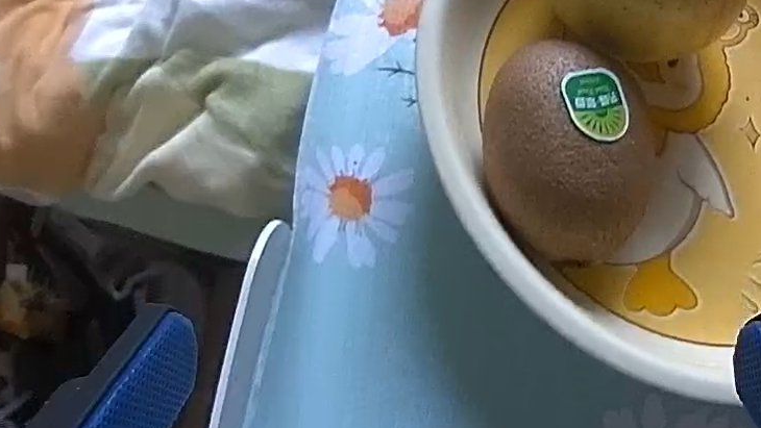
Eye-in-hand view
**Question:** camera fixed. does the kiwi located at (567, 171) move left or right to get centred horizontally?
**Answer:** left

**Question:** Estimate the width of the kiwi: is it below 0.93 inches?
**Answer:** no

